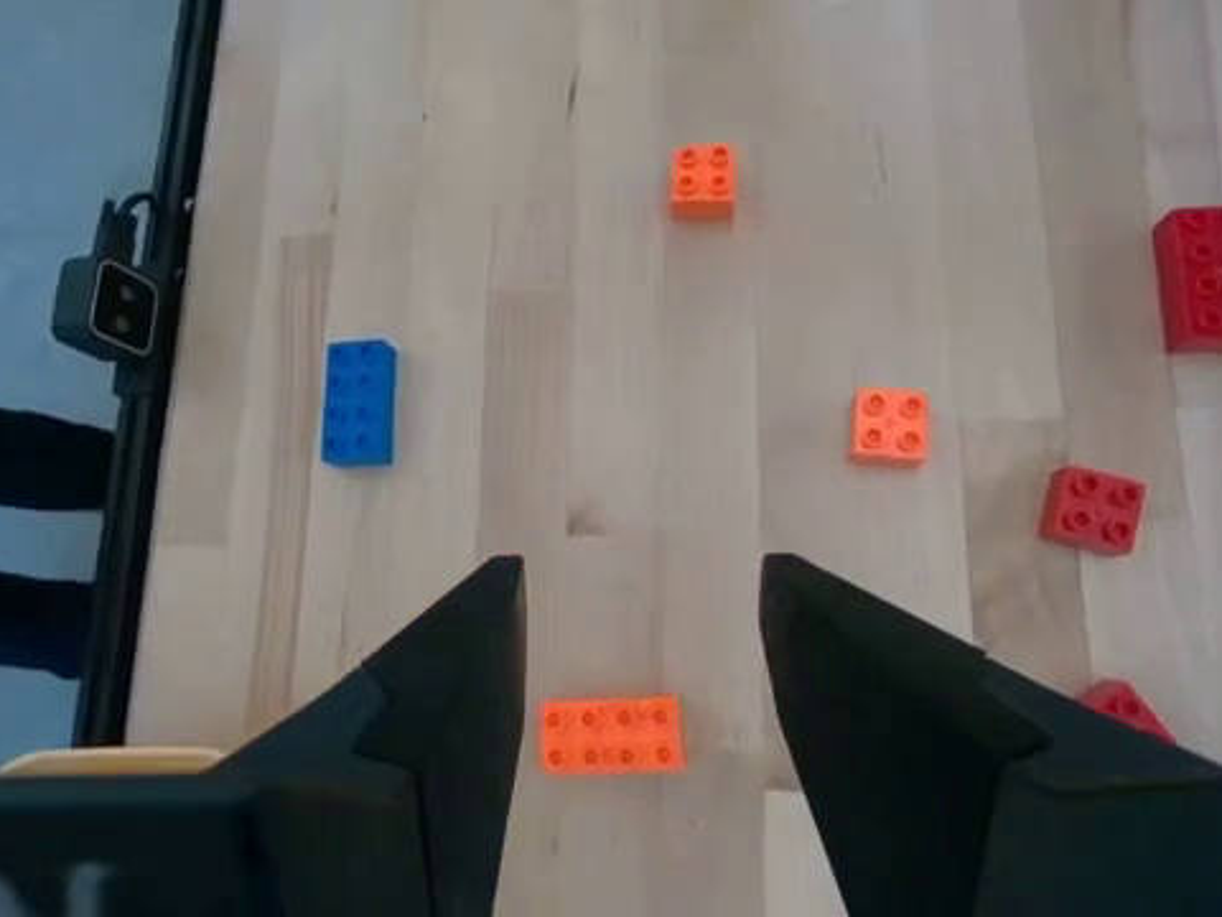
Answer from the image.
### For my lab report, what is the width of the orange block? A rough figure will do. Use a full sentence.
A gripper closing on the orange block needs an opening of about 3 centimetres.

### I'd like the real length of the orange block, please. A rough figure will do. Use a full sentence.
A ruler laid along the orange block would read about 6 centimetres.

